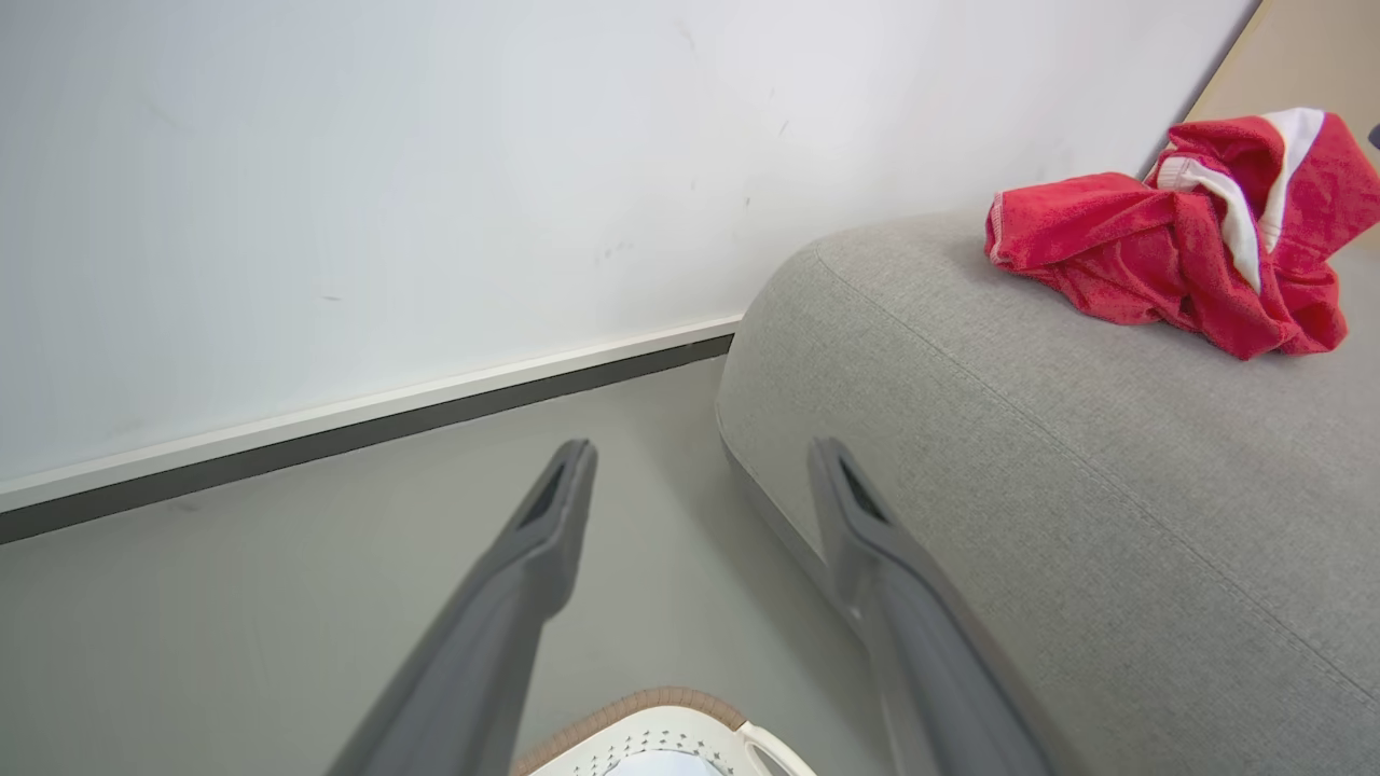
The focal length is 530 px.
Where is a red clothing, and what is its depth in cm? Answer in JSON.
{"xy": [1195, 249], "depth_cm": 32.8}
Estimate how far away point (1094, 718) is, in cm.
30.9
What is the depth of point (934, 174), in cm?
85.9
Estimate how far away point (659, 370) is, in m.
0.820
